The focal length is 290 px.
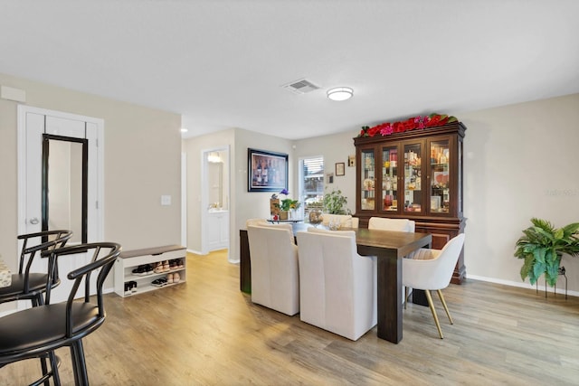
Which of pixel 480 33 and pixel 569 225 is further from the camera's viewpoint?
pixel 569 225

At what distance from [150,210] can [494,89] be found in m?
4.48

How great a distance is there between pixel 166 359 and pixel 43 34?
2.58 metres

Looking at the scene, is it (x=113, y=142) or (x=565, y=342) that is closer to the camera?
(x=565, y=342)

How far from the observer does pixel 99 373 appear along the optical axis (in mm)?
1972

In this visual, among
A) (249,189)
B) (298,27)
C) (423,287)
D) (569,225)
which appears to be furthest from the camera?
(249,189)

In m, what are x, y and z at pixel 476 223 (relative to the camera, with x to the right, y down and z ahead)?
(2.66, 0.44, 4.15)

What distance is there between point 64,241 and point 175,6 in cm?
167

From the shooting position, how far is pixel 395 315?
233cm

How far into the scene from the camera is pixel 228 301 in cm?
330

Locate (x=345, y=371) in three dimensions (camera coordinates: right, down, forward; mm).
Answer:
(379, 1213, 1980)

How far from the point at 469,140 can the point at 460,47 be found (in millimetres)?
2234

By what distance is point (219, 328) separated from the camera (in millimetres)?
2629

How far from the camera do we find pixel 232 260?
16.8 ft

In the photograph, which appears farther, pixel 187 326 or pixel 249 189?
pixel 249 189

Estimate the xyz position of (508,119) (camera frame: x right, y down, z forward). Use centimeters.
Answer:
(291, -97, 386)

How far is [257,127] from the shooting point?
509 centimetres

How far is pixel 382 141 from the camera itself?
4.57 m

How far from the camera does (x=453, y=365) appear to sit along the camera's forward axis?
2.04m

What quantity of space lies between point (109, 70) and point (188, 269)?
3084 mm

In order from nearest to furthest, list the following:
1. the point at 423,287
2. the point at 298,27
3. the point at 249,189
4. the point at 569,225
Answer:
the point at 298,27, the point at 423,287, the point at 569,225, the point at 249,189

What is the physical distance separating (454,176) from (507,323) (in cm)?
188

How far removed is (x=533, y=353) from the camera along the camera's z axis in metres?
2.21
